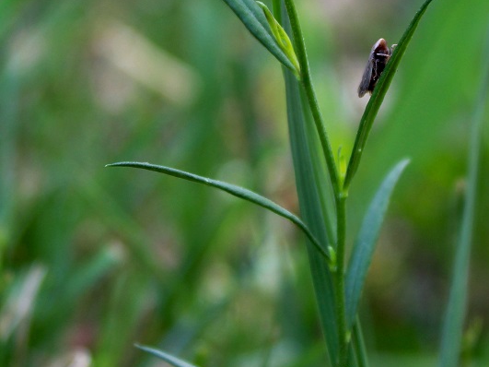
Along its longest axis, how long is the narrow green leaf at (229, 190) in centimetres?
2.0cm
